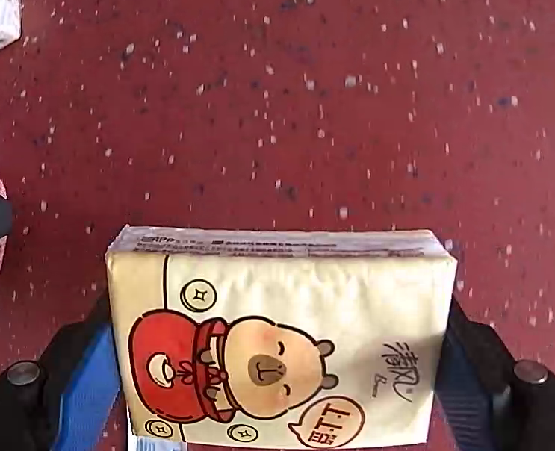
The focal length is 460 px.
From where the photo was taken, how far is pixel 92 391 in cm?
8.5

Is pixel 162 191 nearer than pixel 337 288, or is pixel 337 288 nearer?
pixel 337 288

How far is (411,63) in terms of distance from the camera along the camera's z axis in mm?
158

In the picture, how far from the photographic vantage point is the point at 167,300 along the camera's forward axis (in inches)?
3.65

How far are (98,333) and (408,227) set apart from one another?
0.370ft

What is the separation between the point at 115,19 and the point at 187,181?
0.085m

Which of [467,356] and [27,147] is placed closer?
[467,356]

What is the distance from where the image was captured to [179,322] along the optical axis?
94 mm

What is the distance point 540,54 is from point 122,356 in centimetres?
17.1

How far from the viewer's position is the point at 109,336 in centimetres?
9.7

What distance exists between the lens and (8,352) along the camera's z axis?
0.211 metres

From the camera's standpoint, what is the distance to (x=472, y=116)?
15.4cm

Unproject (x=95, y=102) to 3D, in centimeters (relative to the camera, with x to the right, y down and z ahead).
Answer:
(-8.2, -5.3, 19.0)

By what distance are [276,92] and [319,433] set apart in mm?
122

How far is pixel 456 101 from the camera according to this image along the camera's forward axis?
15.5 centimetres

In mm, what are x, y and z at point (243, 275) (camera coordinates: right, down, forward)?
(-7, 10, 91)

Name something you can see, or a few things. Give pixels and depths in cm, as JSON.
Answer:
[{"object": "red table", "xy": [511, 26], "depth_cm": 14.8}, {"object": "tissue pack", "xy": [278, 337], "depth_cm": 9.4}]
